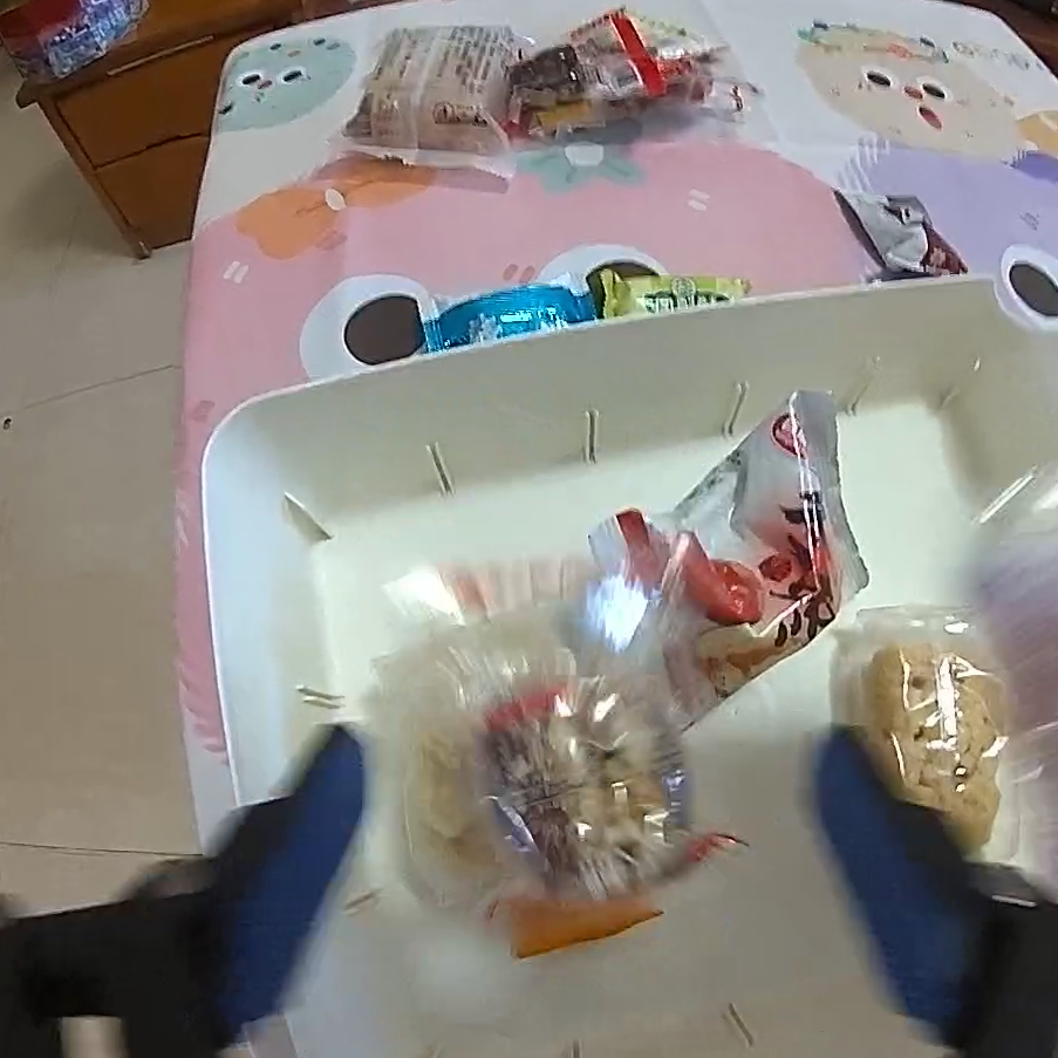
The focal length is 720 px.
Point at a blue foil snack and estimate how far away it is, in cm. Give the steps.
Pixel: (525, 308)
Endpoints: (424, 328), (591, 298)
Span in pixels = √((591 − 424)² + (328 − 298)²) = 170 px
Actual span ≈ 7.4 cm
Depth = focal length × actual span / span in pixels = 720 × 7.4 / 170 = 31.3 cm
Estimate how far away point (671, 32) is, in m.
0.371
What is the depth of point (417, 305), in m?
0.317
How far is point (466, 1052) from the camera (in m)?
0.218
